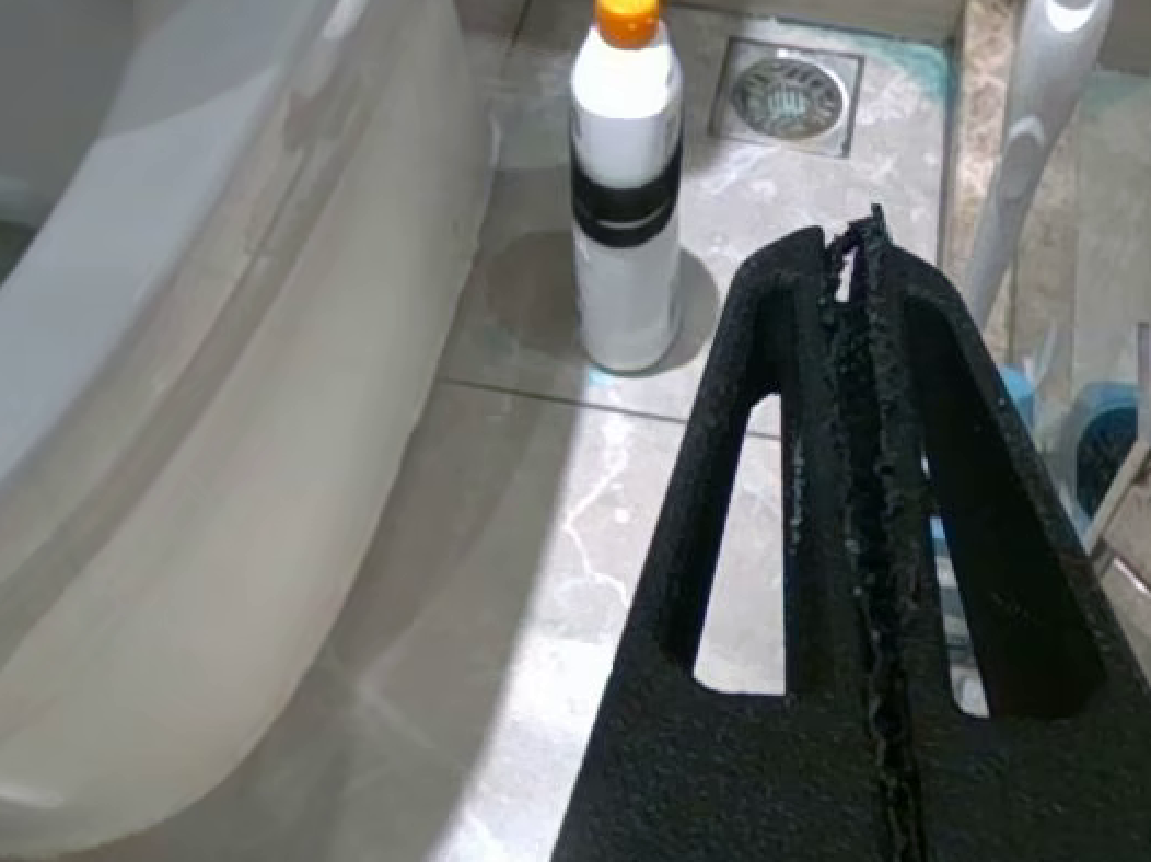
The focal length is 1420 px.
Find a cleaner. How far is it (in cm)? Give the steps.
Position in the image: (626, 176)
Endpoints: (570, 171), (682, 170)
Apparent size = sqrt((682 - 570)^2 + (171 - 170)^2) = 112 px
True size ≈ 6.0 cm
Depth = focal length * true size / apparent size = 1420 * 6.0 / 112 = 76.1 cm
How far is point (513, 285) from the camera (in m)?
0.920
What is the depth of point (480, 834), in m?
0.729
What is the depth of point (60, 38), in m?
0.591
